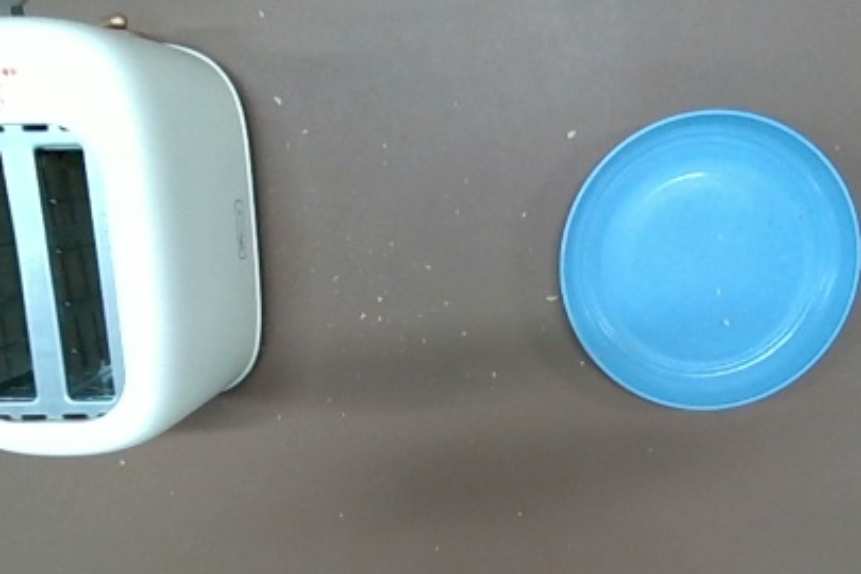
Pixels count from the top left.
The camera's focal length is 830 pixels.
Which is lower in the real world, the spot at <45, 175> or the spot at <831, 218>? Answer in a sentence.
The spot at <831, 218> is lower.
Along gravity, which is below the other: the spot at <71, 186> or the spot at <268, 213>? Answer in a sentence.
The spot at <268, 213> is lower.
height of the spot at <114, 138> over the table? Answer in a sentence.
It's 16.2 cm up.
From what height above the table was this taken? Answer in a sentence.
The camera is at 56.8 cm.
